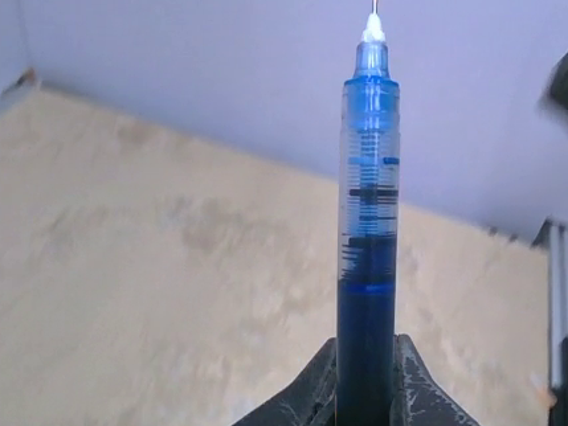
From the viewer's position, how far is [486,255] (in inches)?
26.72

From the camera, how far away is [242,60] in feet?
2.415

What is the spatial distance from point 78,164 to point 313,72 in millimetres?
292

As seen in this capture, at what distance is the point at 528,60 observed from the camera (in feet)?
1.981

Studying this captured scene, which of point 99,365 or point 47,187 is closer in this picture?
point 99,365

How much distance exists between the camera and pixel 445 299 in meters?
0.619

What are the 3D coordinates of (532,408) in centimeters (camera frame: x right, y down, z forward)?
(24.6, 19.5, 52.1)

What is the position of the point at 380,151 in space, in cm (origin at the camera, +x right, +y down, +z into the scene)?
(1.5, -1.0, 8.8)

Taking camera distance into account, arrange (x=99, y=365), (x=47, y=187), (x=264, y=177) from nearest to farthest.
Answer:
1. (x=99, y=365)
2. (x=47, y=187)
3. (x=264, y=177)

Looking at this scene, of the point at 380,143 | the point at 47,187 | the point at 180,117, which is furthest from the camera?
the point at 180,117

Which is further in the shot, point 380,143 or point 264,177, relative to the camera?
point 264,177

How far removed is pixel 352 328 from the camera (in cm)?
9.0

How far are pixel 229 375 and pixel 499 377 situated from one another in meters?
0.268

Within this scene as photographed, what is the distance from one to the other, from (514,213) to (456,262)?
0.451 feet

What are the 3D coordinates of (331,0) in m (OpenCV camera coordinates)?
(0.056, -0.235, 0.651)

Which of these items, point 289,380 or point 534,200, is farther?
point 534,200

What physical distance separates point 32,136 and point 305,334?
416 millimetres

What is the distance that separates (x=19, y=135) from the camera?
29.54 inches

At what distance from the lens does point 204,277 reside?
0.611 metres

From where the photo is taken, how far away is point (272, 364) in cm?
53.8

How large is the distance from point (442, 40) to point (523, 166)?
19.1 cm

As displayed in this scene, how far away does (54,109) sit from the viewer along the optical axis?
0.796 meters

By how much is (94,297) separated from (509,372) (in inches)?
16.36
